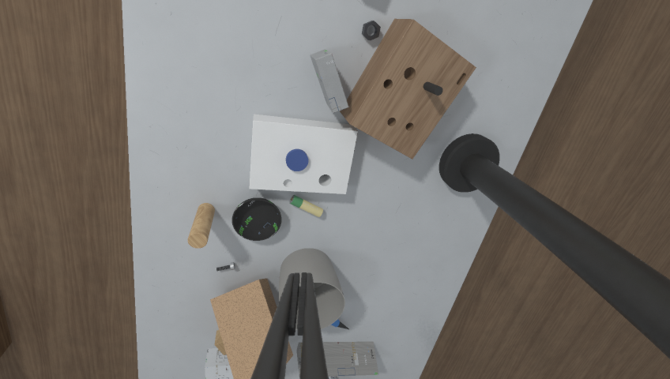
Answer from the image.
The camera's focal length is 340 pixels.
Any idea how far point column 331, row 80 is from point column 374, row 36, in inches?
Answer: 3 inches
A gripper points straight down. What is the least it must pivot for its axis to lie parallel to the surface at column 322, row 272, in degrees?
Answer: 1°
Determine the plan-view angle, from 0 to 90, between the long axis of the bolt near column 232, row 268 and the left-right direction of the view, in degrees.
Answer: 6°
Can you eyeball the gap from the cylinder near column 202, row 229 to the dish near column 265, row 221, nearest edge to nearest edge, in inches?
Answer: 1 inch
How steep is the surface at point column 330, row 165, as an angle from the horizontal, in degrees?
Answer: 0°
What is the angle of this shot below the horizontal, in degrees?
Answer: 61°
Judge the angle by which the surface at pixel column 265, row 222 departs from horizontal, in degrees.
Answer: 1°
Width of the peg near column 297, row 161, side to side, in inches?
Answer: 1 inch
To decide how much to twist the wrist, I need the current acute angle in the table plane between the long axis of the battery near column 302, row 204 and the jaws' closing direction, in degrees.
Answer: 34°
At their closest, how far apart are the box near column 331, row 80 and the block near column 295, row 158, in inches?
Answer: 1 inch
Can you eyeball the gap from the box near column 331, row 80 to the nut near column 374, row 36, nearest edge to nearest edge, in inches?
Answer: 2 inches
